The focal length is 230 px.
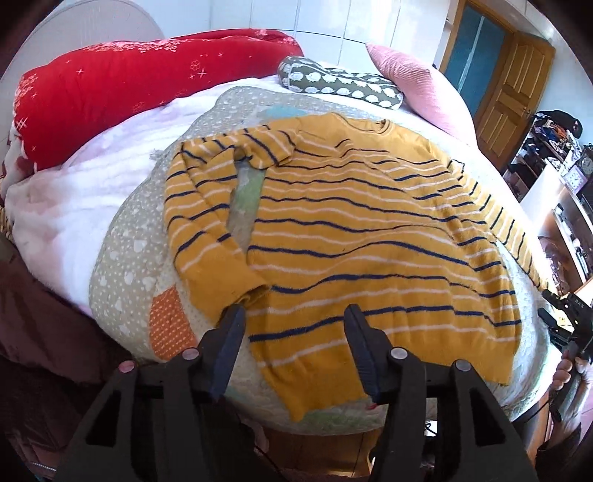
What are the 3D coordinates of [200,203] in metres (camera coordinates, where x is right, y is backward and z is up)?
(-0.102, -0.229, 0.050)

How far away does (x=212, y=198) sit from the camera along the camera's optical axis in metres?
0.237

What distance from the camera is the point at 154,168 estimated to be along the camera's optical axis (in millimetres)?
286

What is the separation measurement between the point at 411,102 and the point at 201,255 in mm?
791

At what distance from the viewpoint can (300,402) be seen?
157 mm

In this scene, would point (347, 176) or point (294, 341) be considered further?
point (347, 176)

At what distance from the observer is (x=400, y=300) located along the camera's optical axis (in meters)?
0.201

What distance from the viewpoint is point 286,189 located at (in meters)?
0.283

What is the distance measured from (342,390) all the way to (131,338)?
0.206 metres

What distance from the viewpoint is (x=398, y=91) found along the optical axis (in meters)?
0.567

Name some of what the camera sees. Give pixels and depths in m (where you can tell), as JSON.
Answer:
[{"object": "patchwork quilt", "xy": [122, 282], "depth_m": 0.184}, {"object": "yellow striped sweater", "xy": [363, 237], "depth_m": 0.239}, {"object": "white blanket", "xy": [74, 208]}, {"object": "green spotted cushion", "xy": [345, 85], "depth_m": 0.557}, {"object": "red pillow", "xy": [122, 82]}, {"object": "pink pillow", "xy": [419, 85], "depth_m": 0.444}]

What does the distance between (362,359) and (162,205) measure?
26.6cm

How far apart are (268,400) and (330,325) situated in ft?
0.286

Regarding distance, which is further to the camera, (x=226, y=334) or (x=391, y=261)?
(x=391, y=261)

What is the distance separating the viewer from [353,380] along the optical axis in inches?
6.45

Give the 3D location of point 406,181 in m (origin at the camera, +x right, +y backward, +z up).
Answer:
(0.183, -0.328, 0.111)

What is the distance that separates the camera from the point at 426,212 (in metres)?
0.290

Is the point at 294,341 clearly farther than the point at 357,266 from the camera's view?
No
